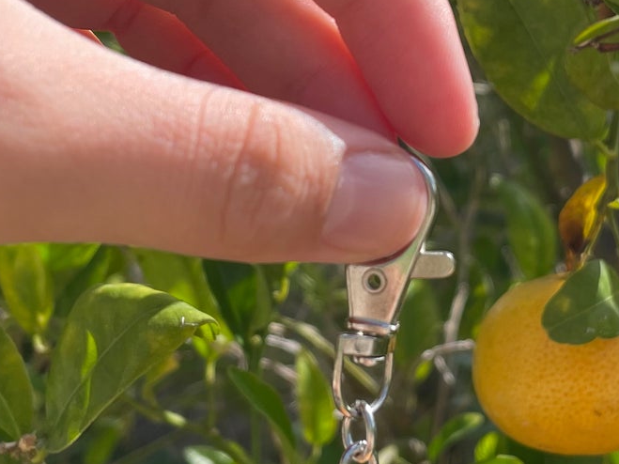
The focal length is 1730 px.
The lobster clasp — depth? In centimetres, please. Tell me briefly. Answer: About 25.1 centimeters from the camera.
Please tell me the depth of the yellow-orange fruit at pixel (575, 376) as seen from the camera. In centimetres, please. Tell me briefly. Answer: Around 26.6 centimeters.
